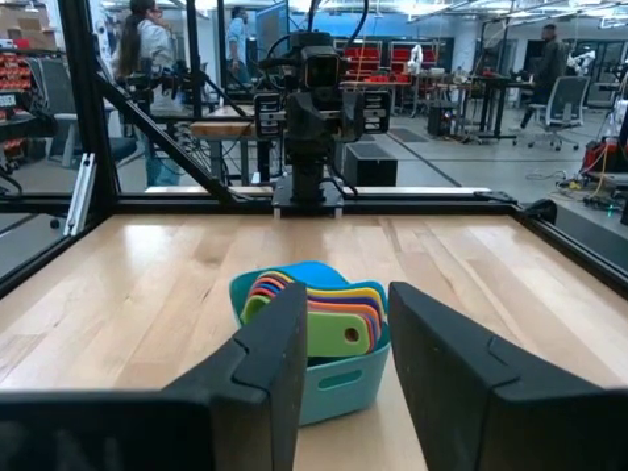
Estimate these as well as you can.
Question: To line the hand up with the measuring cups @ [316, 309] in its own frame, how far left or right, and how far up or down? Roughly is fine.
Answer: Go 1 centimeter left and 10 centimeters down.

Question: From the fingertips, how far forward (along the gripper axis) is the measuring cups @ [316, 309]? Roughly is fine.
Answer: About 17 centimeters.

